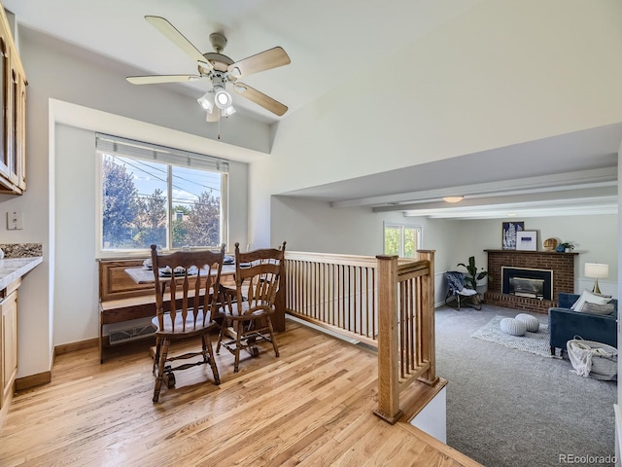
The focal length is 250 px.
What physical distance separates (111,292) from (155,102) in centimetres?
210

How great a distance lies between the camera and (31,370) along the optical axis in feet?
6.48

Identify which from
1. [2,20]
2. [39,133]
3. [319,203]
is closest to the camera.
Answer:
[2,20]

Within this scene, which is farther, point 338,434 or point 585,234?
point 585,234

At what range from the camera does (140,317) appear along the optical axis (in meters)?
2.68

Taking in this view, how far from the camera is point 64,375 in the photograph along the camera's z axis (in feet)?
7.12

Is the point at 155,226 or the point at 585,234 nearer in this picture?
the point at 155,226

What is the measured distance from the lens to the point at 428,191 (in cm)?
334

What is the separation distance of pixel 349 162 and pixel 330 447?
2223 mm

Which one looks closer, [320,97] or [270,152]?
[320,97]

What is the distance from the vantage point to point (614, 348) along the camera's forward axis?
3568 millimetres

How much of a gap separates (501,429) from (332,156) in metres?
3.42

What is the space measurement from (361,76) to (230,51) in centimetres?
117

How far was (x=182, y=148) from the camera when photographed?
3283 mm

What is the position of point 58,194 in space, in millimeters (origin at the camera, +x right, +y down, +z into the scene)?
(-2565, -400, 2564)

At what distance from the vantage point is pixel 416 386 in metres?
2.02

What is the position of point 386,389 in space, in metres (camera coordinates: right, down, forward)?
(0.49, 1.01, 1.64)

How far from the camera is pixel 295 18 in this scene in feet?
5.85

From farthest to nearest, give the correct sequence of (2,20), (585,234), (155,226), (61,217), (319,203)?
(585,234)
(319,203)
(155,226)
(61,217)
(2,20)

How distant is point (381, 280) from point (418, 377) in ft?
3.36

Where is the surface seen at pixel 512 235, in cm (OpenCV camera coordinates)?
(603, 7, 754)

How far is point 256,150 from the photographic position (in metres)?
3.39

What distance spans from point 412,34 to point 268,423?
292cm
